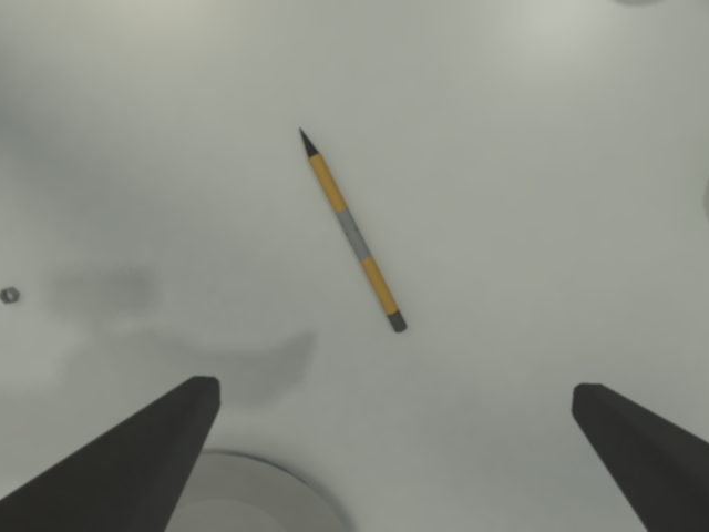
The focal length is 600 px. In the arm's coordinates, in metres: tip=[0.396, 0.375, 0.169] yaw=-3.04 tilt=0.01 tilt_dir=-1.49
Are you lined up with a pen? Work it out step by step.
Pen: at (353, 235)
Where the gripper would land: (374, 236)
Offset right in the picture ≈ -0.012 m
Offset up in the picture ≈ 0.002 m
Picture right, in the arm's axes = (cos(yaw), sin(yaw)) = (cos(-3.04), sin(-3.04)) = (-0.995, -0.101)
Picture up, in the arm's axes = (-sin(yaw), cos(yaw)) = (0.101, -0.995)
Move = offset right · picture right + offset up · picture up = -0.012 · (-0.995, -0.101) + 0.002 · (0.101, -0.995) = (0.012, -0.001) m
New position = tip + move = (0.396, 0.375) + (0.012, -0.001) = (0.408, 0.374) m
Length of the move = √(0.012² + (-0.001)²) = 0.012 m
Lined up (within 0.02 m)? 0.012 < 0.02, so yes
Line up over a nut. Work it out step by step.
Nut: at (7, 298)
Where the gripper would land: (374, 236)
Offset right in the picture ≈ -0.231 m
Offset up in the picture ≈ -0.045 m
Picture right, in the arm's axes = (cos(yaw), sin(yaw)) = (cos(-3.04), sin(-3.04)) = (-0.995, -0.101)
Picture up, in the arm's axes = (-sin(yaw), cos(yaw)) = (0.101, -0.995)
Move = offset right · picture right + offset up · picture up = -0.231 · (-0.995, -0.101) + (-0.045) · (0.101, -0.995) = (0.225, 0.068) m
New position = tip + move = (0.396, 0.375) + (0.225, 0.068) = (0.621, 0.443) m
Length of the move = √(0.225² + 0.068²) = 0.235 m
Lined up before moving (within 0.02 m)? 0.235 ≥ 0.02, so no
